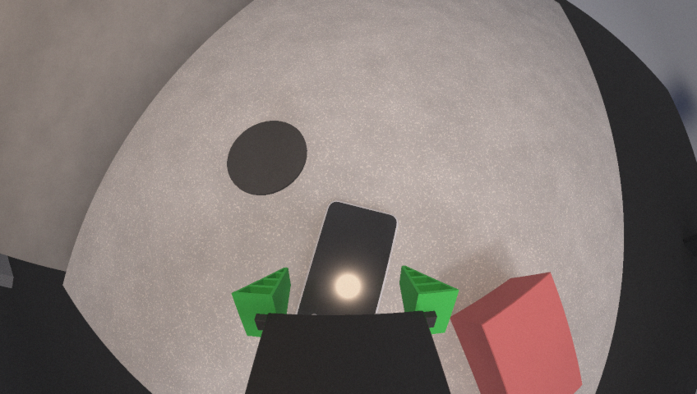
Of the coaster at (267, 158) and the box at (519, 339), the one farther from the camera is the coaster.
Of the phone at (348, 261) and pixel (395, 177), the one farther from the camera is pixel (395, 177).
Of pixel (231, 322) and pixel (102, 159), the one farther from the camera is pixel (102, 159).
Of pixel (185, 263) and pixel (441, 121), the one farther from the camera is pixel (441, 121).
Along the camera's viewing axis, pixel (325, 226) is 26.2 centimetres out.
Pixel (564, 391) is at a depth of 13.4 centimetres.
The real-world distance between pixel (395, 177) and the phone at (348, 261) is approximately 10.9 centimetres.
